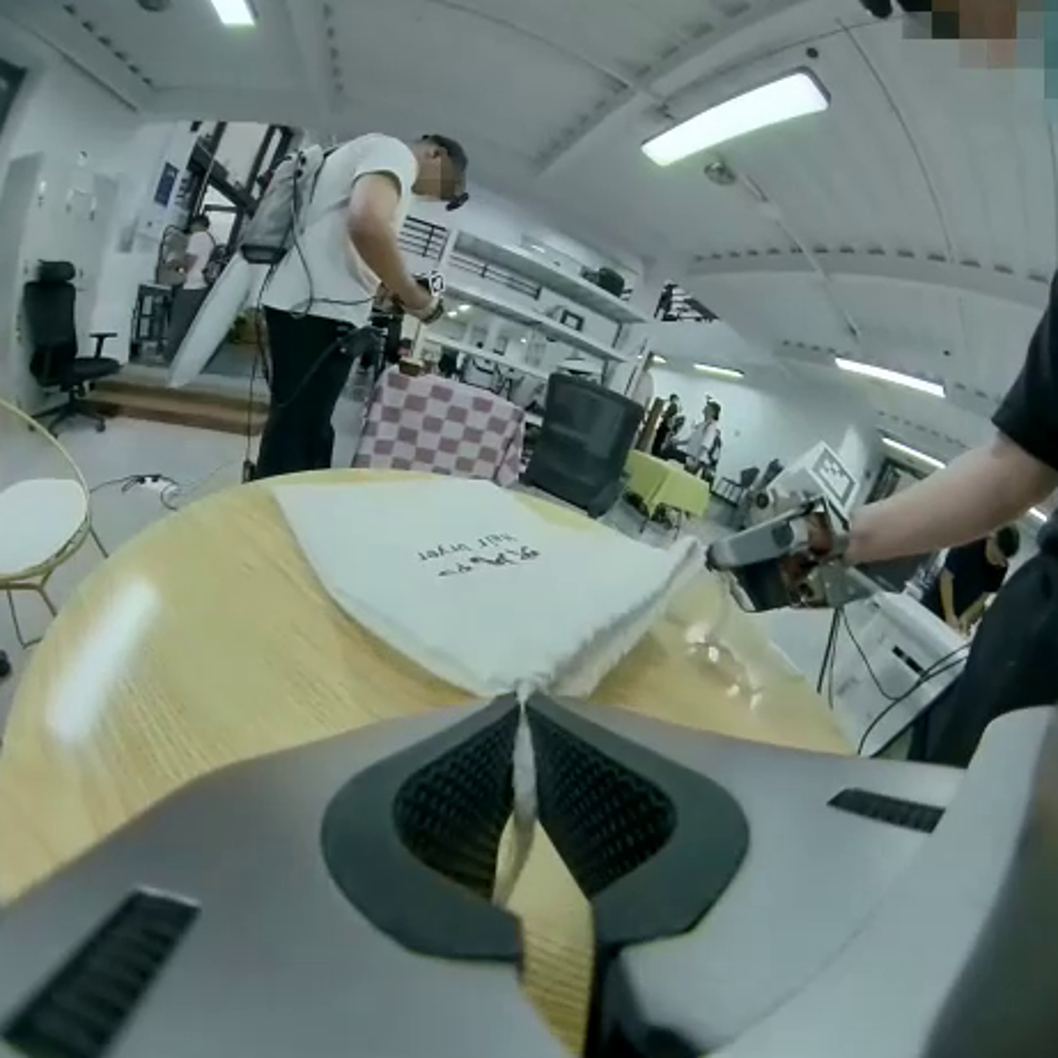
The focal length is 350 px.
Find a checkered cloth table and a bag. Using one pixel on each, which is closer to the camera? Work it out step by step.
Checkered cloth table: pixel (444, 428), depth ≈ 142.5 cm
Bag: pixel (469, 570), depth ≈ 26.4 cm
Comparison: 26.4 < 142.5
Closer to the camera: bag
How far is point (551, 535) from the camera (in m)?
0.367
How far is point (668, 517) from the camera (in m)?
3.875
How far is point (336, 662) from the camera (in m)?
0.156
